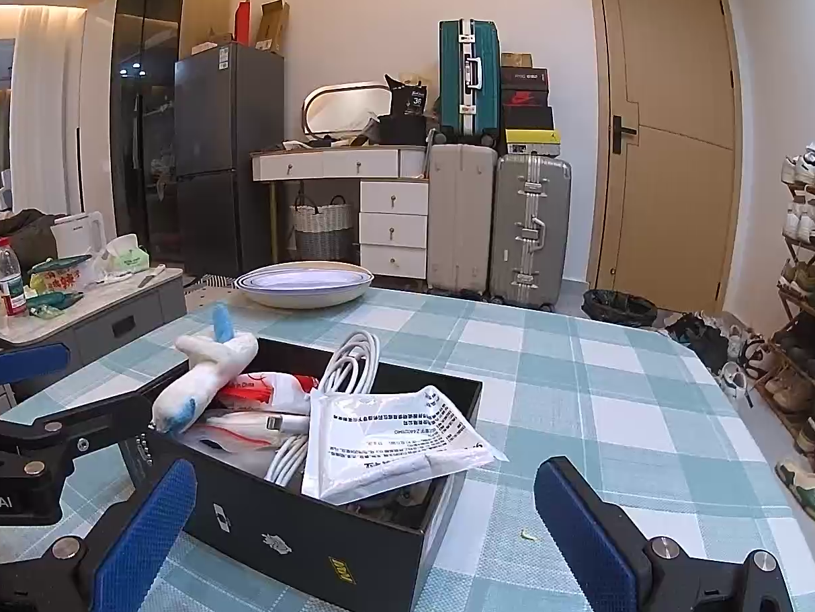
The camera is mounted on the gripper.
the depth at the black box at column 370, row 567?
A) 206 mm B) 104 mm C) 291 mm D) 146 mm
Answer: D)
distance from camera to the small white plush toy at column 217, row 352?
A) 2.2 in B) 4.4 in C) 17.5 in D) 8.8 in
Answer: D)
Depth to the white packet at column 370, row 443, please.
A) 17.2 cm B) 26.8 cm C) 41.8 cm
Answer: A)
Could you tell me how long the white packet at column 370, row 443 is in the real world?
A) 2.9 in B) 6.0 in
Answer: A)
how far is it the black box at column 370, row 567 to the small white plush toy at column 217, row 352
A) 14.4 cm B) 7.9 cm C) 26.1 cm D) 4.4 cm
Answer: A)
